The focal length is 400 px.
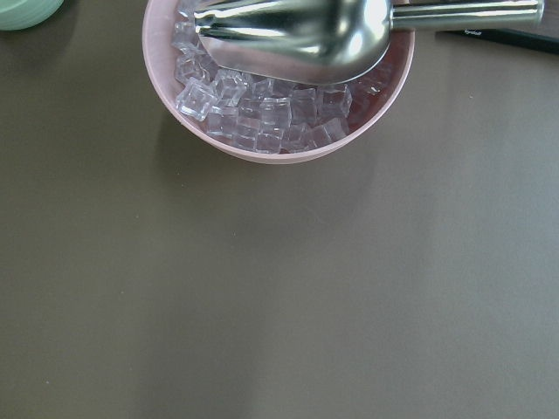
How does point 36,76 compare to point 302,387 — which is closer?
point 302,387

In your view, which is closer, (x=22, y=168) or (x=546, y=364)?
(x=546, y=364)

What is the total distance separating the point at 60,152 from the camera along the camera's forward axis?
0.409 metres

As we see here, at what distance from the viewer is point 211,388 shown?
35.4cm

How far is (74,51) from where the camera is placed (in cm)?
43.2

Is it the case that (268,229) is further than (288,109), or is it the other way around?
(268,229)

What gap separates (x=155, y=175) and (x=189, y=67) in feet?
0.399

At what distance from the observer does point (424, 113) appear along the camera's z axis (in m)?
0.396

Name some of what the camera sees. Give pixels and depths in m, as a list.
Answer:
- pink ice bowl [279, 87]: 0.334 m

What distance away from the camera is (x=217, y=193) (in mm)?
390

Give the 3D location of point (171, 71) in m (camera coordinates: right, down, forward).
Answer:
(-0.085, -0.107, 0.314)

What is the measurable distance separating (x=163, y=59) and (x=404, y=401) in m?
0.341

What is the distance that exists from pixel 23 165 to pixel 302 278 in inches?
11.97

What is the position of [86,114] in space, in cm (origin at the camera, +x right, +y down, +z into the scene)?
(-20.0, -9.7, 41.6)

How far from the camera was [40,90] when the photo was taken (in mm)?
426

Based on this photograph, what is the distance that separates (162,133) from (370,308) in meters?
0.263

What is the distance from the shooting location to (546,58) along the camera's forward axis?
400 mm

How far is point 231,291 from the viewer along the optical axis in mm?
370
